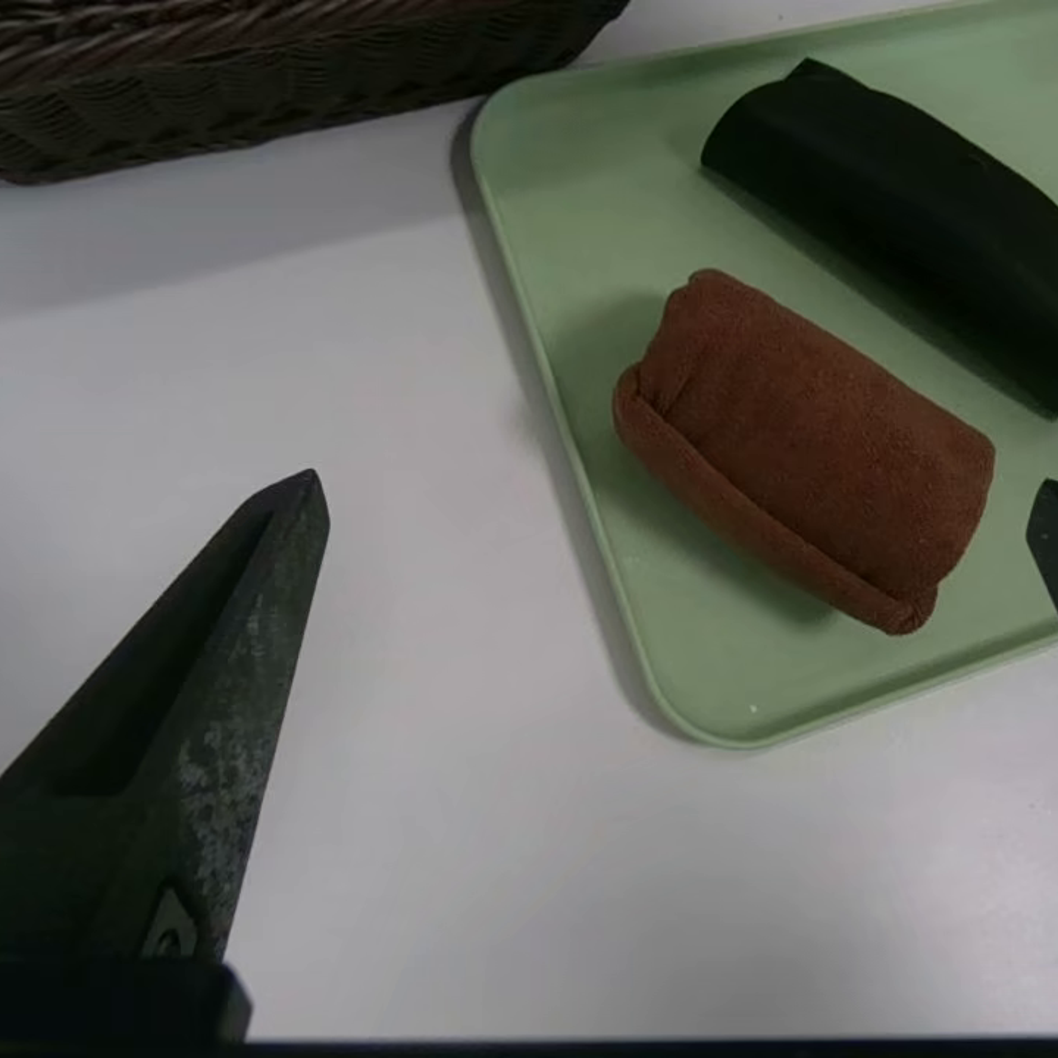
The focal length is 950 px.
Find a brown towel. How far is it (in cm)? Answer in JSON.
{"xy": [807, 448], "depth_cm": 28.5}
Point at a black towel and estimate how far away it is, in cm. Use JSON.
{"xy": [920, 249], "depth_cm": 34.3}
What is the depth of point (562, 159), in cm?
36.7
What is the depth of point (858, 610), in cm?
29.7
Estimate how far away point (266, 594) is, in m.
0.10
